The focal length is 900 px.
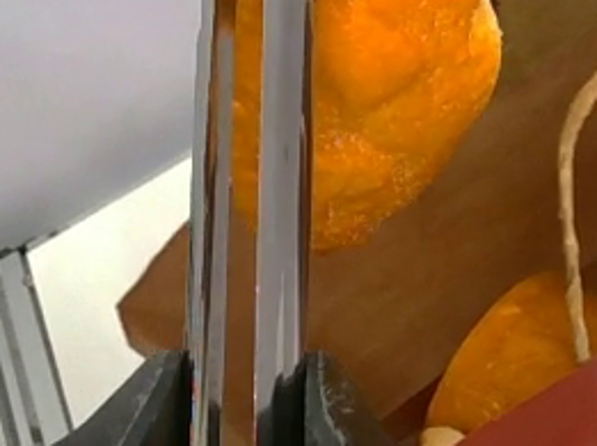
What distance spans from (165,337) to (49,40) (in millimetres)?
376

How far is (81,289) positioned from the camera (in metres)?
0.692

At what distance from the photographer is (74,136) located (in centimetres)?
71.2

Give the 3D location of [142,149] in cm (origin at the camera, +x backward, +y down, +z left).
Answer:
(-74.4, -6.0, 12.9)

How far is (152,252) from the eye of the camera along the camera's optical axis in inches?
27.02

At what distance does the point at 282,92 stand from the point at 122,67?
0.567 m

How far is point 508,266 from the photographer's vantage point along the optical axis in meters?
0.464

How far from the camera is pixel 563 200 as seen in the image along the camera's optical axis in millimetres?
410

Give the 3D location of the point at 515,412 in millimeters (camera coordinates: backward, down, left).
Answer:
(-261, 56, -63)

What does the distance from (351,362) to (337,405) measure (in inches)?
13.06

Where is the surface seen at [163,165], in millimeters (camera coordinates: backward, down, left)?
(-755, -47, 114)

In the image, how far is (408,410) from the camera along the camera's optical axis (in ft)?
1.631

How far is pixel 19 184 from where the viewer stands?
0.726 metres

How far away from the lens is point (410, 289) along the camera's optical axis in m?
0.430

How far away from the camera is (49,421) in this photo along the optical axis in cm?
65.5

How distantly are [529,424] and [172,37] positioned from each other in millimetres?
486
